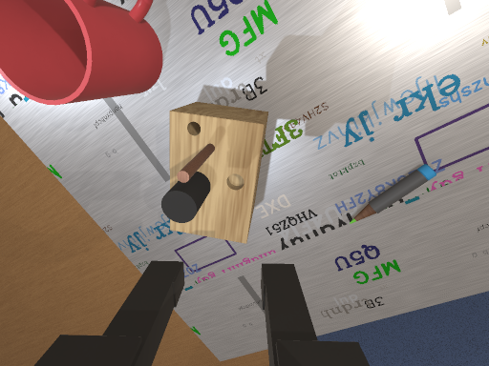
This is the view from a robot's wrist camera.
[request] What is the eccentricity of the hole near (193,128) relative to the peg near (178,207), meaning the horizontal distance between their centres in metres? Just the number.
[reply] 0.047
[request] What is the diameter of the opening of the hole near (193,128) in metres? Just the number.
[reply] 0.011
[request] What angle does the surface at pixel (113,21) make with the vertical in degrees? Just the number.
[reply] 0
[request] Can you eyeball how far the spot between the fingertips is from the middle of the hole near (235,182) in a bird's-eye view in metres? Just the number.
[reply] 0.011
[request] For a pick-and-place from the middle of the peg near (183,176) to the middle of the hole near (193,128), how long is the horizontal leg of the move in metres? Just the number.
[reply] 0.019
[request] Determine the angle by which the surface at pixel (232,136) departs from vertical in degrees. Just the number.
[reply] 90
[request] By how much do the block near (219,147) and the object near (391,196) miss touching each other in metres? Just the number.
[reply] 0.104
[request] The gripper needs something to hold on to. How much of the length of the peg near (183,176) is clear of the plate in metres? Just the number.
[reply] 0.060
